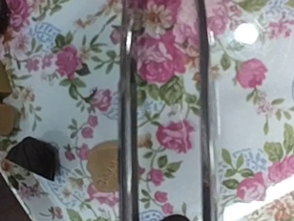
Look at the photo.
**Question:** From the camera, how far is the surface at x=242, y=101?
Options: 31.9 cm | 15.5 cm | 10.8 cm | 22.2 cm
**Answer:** 15.5 cm

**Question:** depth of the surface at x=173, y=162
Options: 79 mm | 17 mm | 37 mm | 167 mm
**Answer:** 167 mm

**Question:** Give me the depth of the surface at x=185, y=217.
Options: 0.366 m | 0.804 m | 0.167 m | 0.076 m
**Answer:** 0.167 m

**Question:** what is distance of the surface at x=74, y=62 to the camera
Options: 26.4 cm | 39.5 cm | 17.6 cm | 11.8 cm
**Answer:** 17.6 cm

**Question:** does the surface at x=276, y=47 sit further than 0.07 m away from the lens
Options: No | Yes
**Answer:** Yes

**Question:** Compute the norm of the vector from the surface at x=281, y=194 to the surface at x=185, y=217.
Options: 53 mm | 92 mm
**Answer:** 53 mm

